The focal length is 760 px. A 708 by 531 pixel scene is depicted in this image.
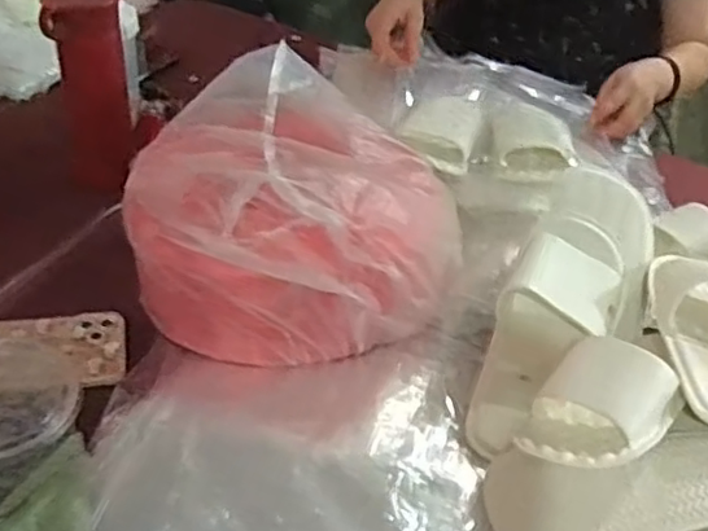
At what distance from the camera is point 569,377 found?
62.0 centimetres

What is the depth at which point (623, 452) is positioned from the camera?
1.827ft

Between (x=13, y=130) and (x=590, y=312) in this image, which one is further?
(x=13, y=130)

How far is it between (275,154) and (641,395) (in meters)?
0.360

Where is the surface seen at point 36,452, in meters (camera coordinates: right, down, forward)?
(-0.223, 0.135, 0.547)

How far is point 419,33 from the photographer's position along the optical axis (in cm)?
103.7

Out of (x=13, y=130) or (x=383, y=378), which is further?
(x=13, y=130)

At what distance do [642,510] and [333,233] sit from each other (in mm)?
319

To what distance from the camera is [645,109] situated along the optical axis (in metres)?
0.983

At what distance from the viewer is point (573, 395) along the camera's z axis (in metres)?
0.606

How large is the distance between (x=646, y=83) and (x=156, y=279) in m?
0.695

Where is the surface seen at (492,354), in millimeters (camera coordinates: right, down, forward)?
(128, 83, 683)

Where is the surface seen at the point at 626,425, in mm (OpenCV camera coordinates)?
(215, 126, 574)

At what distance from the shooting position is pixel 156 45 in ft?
3.631

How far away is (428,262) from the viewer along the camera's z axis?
634mm

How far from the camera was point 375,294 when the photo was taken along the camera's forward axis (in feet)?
1.938

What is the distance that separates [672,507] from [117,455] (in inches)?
16.85

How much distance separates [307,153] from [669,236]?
0.426m

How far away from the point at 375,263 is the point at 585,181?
29.1cm

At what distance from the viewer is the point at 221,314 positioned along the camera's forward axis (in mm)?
665
